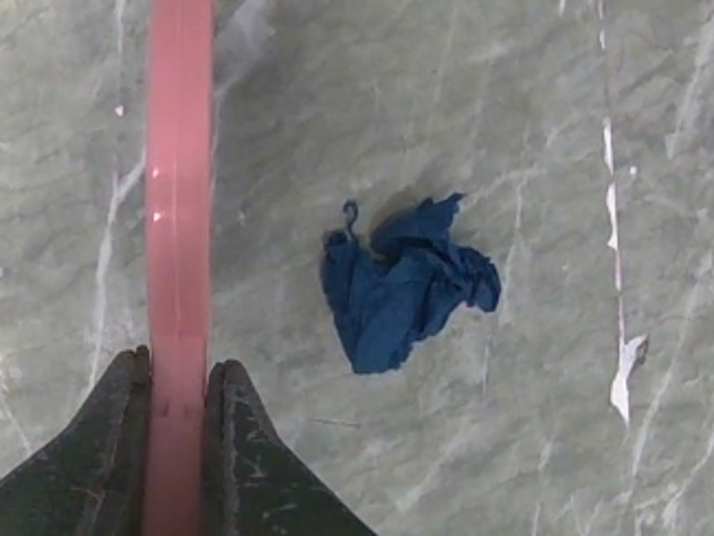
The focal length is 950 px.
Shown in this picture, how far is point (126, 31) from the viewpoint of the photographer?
0.272 metres

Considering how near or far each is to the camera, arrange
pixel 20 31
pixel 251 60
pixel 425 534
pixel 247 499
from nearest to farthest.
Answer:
pixel 247 499
pixel 20 31
pixel 251 60
pixel 425 534

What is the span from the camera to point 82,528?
0.267 ft

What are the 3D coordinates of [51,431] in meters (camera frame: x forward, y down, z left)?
(0.294, 0.053, 0.098)

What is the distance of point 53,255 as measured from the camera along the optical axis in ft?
0.924

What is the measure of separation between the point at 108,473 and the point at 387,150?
221 mm

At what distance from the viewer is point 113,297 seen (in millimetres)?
290

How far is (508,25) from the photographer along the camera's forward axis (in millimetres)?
307

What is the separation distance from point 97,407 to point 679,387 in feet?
0.935

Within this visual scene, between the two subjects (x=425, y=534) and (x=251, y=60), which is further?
(x=425, y=534)

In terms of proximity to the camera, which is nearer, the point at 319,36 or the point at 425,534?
the point at 319,36

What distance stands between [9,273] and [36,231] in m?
0.015

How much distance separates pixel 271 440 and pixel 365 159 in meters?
0.203

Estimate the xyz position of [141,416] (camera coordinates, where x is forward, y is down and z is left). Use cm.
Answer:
(11.8, 1.9, 2.8)

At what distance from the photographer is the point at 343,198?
0.304m

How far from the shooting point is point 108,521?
0.280 feet

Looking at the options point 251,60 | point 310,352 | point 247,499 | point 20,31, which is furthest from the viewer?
point 310,352

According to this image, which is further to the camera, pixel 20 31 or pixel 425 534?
pixel 425 534

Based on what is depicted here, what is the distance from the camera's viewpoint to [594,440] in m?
0.353

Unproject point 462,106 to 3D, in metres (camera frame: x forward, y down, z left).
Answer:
(0.309, -0.051, -0.032)

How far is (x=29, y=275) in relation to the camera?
281 mm

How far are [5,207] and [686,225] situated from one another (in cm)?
22.8

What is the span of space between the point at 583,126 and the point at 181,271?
8.52 inches
